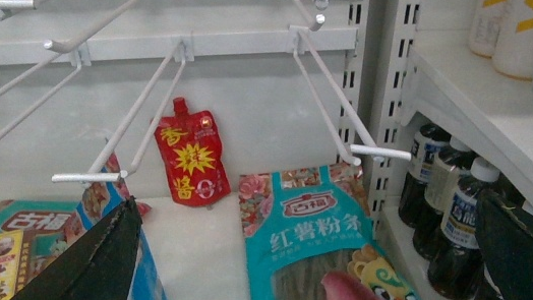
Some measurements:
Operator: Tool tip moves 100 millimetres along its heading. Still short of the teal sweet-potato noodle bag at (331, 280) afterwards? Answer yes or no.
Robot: Yes.
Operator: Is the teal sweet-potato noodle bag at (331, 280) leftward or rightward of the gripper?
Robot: Right, no doubt.
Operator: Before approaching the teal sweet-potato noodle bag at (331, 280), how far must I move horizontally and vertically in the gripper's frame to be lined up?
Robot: You'd move 63 millimetres right and 321 millimetres down.
